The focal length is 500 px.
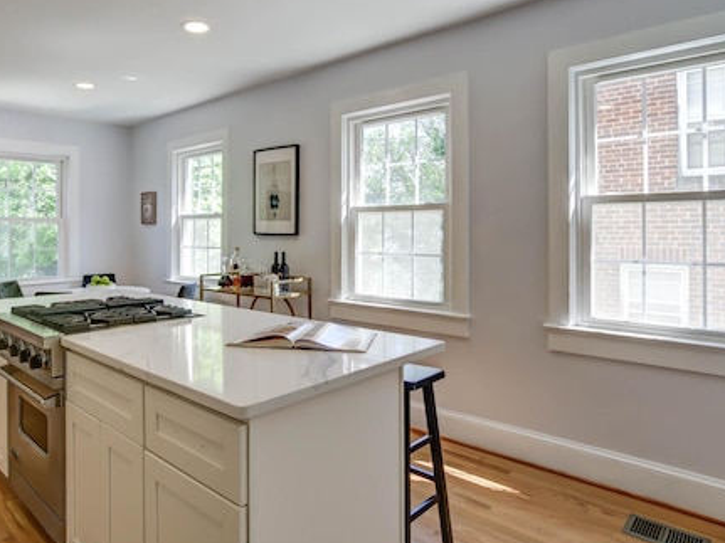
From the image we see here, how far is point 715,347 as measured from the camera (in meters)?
2.27

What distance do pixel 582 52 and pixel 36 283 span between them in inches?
199

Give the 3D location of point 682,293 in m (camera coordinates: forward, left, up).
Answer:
(2.41, -1.45, -0.10)

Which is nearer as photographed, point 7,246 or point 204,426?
point 204,426

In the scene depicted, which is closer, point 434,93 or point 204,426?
point 204,426

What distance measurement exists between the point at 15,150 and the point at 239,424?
4.90 meters

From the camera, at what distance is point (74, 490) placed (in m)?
1.76

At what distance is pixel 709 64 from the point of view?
7.56 feet

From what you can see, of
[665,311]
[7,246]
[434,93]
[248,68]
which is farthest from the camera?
[7,246]

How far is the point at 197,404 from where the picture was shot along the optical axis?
1.23 metres

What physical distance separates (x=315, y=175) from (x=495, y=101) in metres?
1.42

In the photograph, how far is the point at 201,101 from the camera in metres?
4.49

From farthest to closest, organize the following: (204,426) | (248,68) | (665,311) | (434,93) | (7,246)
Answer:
(7,246) > (248,68) > (434,93) > (665,311) > (204,426)

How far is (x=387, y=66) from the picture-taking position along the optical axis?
3.24 m

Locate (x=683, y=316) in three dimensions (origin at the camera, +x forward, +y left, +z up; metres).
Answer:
(2.41, -1.45, -0.20)

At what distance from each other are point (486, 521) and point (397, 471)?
914mm

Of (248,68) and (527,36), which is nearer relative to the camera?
(527,36)

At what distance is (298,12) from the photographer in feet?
8.84

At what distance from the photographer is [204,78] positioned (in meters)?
3.80

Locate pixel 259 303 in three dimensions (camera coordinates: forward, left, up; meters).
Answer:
(4.27, 0.89, -0.27)

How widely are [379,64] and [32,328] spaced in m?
2.54

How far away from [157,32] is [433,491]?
9.90 feet

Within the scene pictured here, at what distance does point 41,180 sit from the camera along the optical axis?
4.87 m
